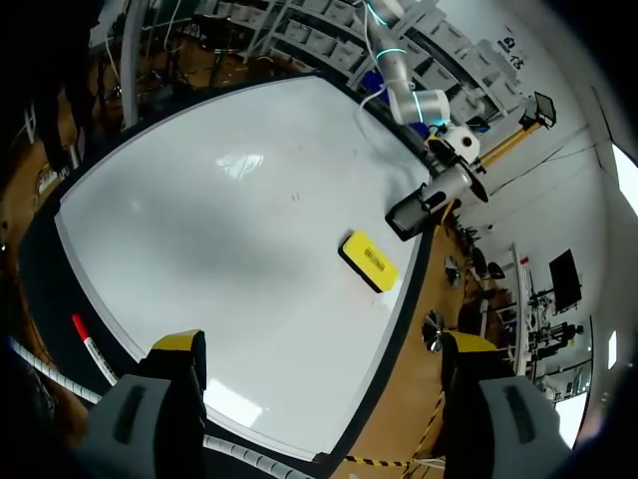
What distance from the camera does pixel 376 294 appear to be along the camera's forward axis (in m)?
0.351

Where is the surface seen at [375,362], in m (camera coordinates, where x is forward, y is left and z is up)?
(0.299, -0.084, -0.194)

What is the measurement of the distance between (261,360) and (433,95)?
638mm

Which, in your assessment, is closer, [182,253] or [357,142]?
[182,253]

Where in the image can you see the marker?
[89,344]

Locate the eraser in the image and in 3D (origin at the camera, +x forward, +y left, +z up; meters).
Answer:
(370,261), at (0.338, -0.075, -0.029)

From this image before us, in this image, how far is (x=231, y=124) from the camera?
337mm

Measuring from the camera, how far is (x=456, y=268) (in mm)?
1955

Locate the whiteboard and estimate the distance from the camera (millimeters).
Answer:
(220,229), 264 millimeters

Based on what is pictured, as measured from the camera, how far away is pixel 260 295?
10.18 inches

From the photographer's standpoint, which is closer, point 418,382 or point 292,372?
point 292,372

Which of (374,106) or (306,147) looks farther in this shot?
(374,106)

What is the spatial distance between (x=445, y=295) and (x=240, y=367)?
205.8cm

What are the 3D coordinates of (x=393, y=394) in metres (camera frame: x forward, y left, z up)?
(1.123, -0.476, -1.036)

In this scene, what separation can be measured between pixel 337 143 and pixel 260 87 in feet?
0.880

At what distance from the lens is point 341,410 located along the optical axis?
0.787ft

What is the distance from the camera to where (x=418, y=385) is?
123.9 cm

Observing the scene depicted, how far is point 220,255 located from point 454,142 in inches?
19.46

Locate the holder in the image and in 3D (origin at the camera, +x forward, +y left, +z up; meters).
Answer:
(409, 215), at (0.399, -0.172, 0.059)

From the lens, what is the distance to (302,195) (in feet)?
1.163

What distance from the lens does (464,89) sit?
1.110m
